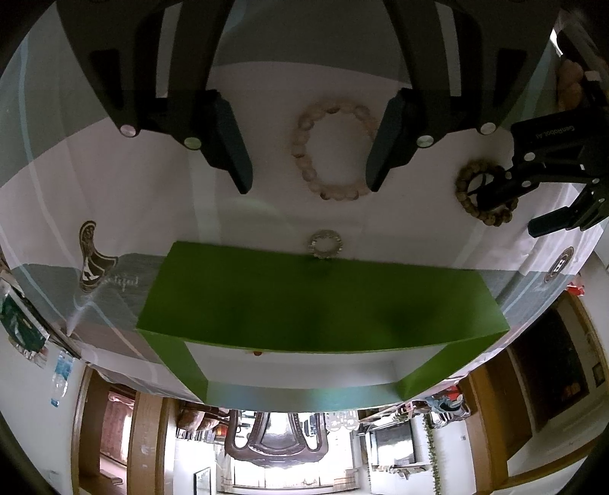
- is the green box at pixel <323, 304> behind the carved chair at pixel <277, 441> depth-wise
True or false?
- false
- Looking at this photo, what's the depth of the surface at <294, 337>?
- 11.1 centimetres
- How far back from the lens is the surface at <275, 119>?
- 10.4 centimetres
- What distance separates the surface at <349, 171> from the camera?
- 12.5 centimetres
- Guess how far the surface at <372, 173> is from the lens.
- 10.6 centimetres
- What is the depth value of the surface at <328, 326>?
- 12.0 centimetres
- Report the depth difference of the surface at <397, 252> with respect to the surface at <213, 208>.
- 3.2 centimetres
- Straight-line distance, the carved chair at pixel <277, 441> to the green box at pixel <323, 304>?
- 99.4 centimetres
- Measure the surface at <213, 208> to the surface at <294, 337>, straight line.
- 8.9 centimetres
